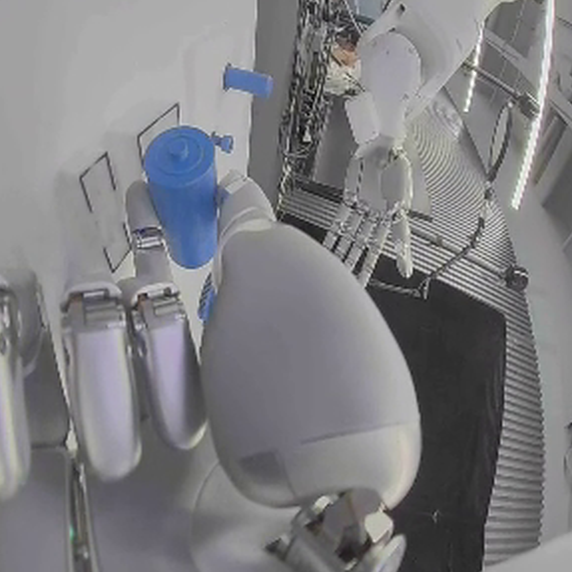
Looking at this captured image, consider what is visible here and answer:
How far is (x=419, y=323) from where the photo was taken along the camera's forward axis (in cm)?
127.4

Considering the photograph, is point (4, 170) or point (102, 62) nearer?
point (4, 170)

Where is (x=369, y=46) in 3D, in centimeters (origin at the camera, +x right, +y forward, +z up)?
(12.6, 30.0, 24.7)

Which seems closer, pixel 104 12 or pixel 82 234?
pixel 104 12

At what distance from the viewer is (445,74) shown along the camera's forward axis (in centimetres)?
30.8

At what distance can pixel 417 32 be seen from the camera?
297mm

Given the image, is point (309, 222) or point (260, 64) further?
point (309, 222)

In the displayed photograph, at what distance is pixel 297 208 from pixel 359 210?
746 mm

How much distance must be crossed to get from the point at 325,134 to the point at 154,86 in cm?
90.8

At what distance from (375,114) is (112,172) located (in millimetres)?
335

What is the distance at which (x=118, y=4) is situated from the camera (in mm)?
77

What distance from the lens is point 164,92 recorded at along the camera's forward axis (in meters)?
0.132

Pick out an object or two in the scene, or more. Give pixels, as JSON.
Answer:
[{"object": "blue cylinder", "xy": [180, 194]}]

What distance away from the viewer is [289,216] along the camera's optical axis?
45.17 inches

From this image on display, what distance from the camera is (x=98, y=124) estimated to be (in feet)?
0.302

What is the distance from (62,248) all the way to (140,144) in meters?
0.064

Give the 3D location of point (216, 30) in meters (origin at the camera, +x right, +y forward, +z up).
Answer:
(-0.047, 0.165, 0.159)

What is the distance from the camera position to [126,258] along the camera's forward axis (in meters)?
0.145
